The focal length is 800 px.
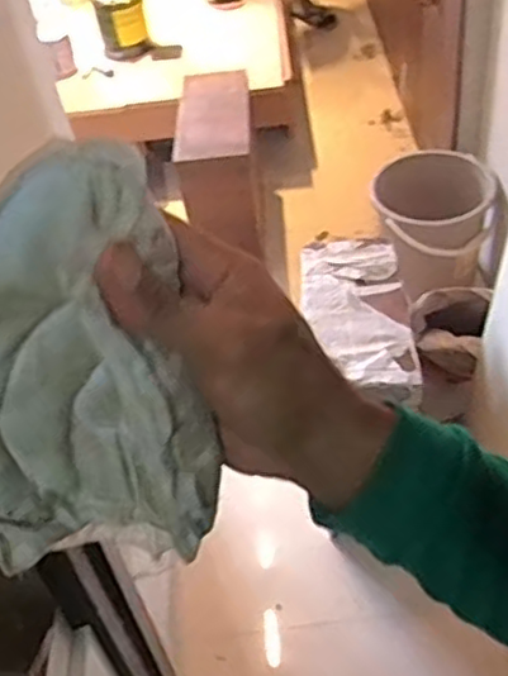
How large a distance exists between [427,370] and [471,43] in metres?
0.764

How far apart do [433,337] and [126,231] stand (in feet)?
4.507

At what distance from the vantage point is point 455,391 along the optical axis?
1.688 meters

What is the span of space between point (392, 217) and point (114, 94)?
1040 mm

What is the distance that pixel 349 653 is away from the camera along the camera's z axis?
4.721ft

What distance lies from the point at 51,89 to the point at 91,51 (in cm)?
133.8

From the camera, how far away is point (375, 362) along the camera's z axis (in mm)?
1360

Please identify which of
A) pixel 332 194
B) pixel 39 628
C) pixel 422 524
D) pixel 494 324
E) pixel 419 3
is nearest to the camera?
pixel 422 524

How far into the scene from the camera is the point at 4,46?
3.286 ft

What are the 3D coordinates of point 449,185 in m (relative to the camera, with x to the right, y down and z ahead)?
(0.472, -0.370, 1.915)

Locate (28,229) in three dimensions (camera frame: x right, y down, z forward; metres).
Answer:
(-0.092, -0.045, 0.331)

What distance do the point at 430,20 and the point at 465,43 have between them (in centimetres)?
26.0

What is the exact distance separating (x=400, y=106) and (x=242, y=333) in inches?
97.32

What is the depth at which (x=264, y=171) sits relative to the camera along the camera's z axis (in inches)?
90.73

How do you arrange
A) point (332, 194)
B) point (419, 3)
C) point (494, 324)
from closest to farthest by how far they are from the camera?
point (494, 324) → point (419, 3) → point (332, 194)

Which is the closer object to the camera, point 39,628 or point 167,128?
point 39,628

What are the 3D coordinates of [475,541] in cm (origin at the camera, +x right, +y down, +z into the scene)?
(10.3, 9.4, 37.2)

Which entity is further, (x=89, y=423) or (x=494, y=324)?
(x=494, y=324)

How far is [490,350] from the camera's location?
1434 millimetres

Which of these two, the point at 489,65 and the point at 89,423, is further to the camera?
the point at 489,65

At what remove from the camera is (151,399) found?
336 mm

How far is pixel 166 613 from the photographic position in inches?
60.53

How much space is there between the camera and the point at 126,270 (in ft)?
1.081
